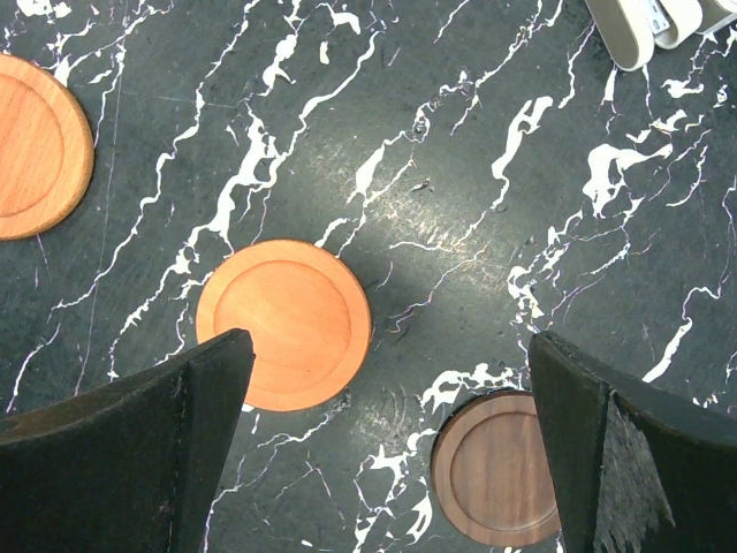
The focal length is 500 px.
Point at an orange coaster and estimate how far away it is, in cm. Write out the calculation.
Position in the image: (7, 129)
Endpoints: (8, 55), (8, 237)
Size in the image = 237 - 55 = 182 px
Physical size: about 8.8 cm
Depth = focal length * physical size / size in the image = 500 * 8.8 / 182 = 24.2 cm
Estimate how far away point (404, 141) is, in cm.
26.4
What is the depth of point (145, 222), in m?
0.26
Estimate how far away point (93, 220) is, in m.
0.25
